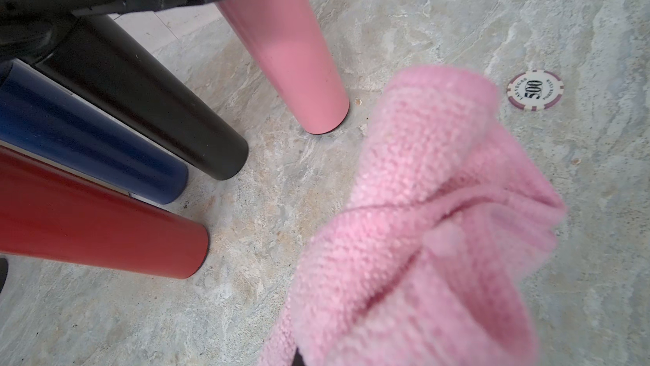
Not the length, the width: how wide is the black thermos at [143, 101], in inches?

2.5 inches.

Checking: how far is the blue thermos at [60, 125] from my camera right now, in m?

0.260 metres.

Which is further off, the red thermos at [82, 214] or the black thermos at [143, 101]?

The black thermos.

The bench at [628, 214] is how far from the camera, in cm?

18.2 centimetres.

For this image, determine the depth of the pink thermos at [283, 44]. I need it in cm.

21.3 centimetres.

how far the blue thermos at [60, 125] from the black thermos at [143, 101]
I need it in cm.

9.8 centimetres.

